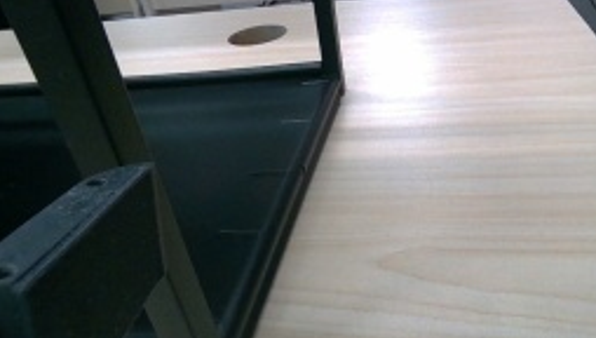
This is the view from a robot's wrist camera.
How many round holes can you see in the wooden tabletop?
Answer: Just one.
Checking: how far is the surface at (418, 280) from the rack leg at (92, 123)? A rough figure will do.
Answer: 7 cm
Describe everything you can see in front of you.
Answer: A black, rack-like frame with upright posts and a dark flat base stands on a pale wood-grain tabletop. A dark, blocky piece juts in at the lower left, and a bright patch of light reflects off the table near the top right. The bare tabletop fills most of the right side.
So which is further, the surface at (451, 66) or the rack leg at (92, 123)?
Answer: the surface at (451, 66)
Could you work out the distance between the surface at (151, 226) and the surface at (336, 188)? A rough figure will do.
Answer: 9 cm
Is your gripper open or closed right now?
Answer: I can't tell, because not enough of the gripper is in view.
